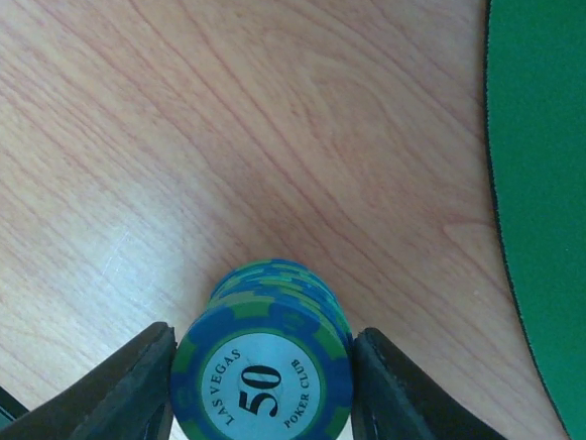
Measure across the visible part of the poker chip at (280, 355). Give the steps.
Actual span ≈ 3.7 cm
Endpoints: (176, 355), (350, 355)
Apparent span = 350 - 176 = 174 px
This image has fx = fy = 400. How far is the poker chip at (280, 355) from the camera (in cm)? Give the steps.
Distance = focal length × actual span / apparent span = 400 × 3.7 / 174 = 8.5 cm
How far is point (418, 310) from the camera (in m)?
0.112
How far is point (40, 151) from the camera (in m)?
0.110
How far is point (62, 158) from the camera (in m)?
0.110
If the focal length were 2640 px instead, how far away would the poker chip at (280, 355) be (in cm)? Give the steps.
Distance = focal length × actual span / apparent span = 2640 × 3.7 / 174 = 56.1 cm
